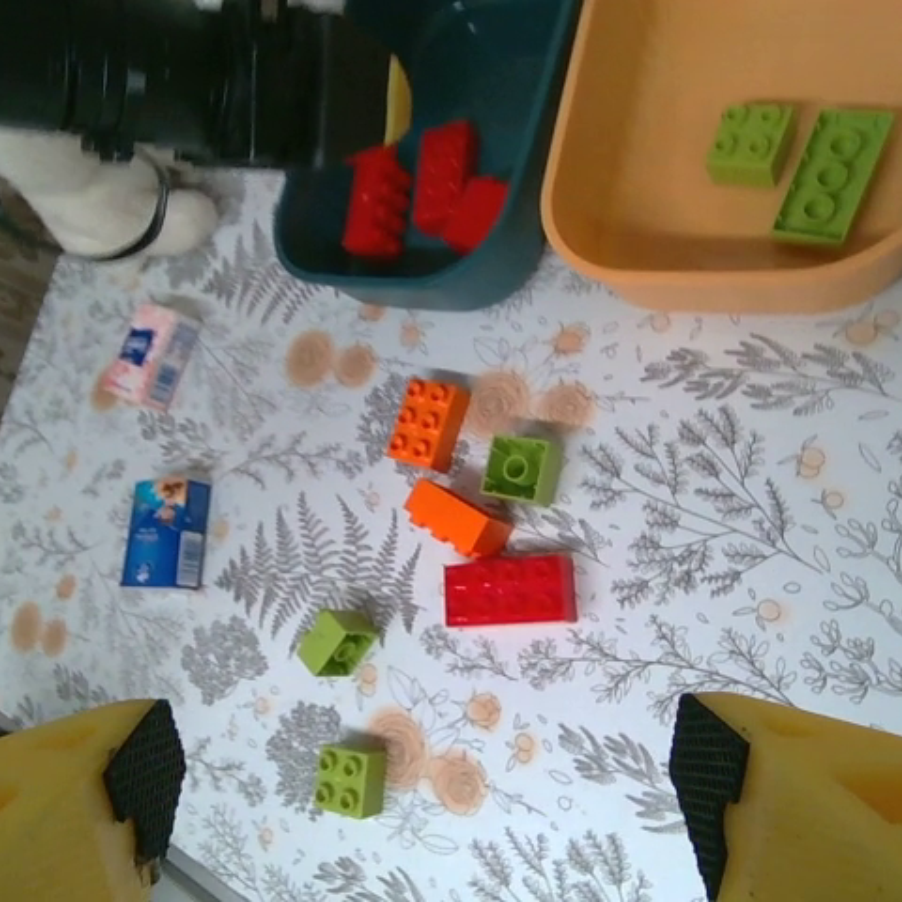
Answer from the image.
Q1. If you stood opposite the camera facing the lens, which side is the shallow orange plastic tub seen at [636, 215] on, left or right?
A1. Left.

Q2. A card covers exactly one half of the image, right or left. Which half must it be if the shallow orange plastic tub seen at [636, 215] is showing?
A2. Left.

